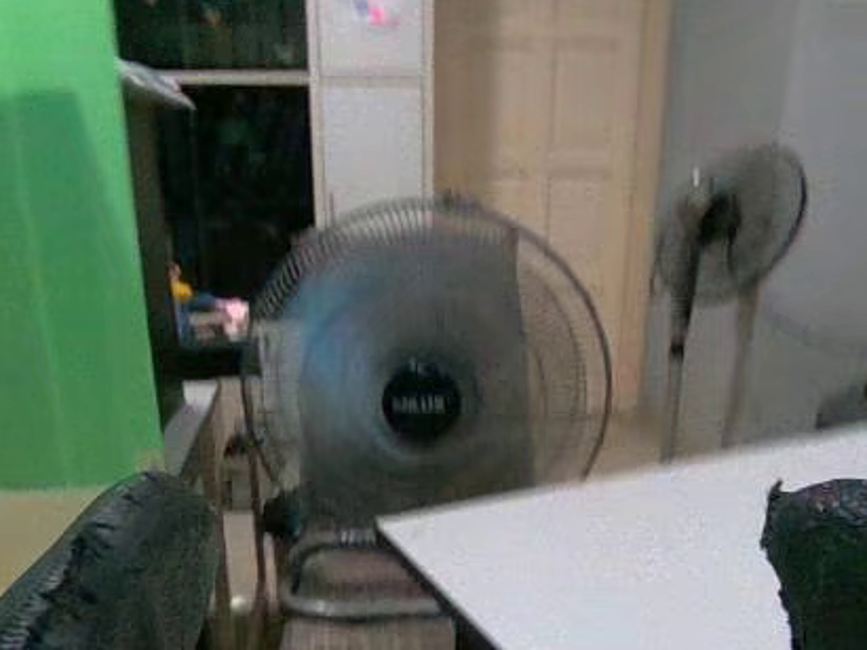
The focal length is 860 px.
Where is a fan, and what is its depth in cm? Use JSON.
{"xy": [418, 393], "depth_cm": 96.9}
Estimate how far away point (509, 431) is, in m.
0.995
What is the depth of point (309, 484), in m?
1.057
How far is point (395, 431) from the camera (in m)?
0.979
